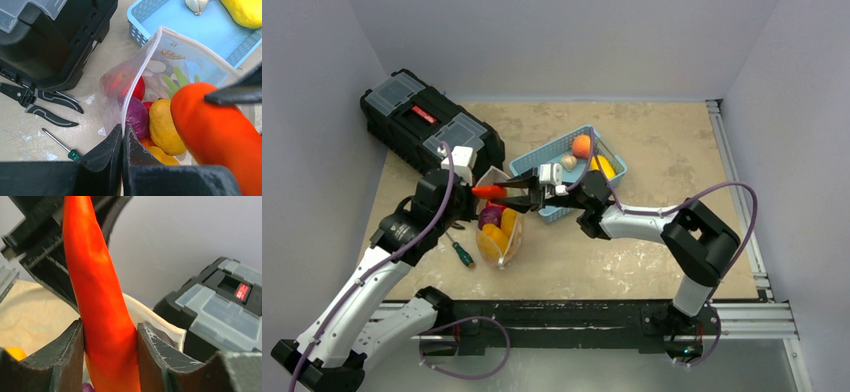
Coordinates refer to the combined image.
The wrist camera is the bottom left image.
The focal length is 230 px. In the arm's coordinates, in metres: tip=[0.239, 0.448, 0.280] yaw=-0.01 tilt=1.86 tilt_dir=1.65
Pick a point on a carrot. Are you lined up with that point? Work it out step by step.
Carrot: at (90, 256)
Spot straight below the gripper: (90, 381)
Error right in the image ≈ -0.025 m
Error up in the image ≈ -0.009 m (measured parallel to the ground, though from here the point appears above the landing spot)
Image right, in the arm's axes = (cos(yaw), sin(yaw)) = (cos(-0.01), sin(-0.01)) = (1.000, -0.010)
Image up, in the arm's axes = (-sin(yaw), cos(yaw)) = (0.010, 1.000)
Move = error right · image right + error up · image up = -0.025 · (1.000, -0.010) + (-0.009) · (0.010, 1.000) = (-0.025, -0.009) m
Target = tip + move = (0.239, 0.448) + (-0.025, -0.009) = (0.214, 0.439) m
Length of the move = √((-0.025)² + (-0.009)²) = 0.027 m
Lined up (within 0.02 m)? 0.027 ≥ 0.02, so no
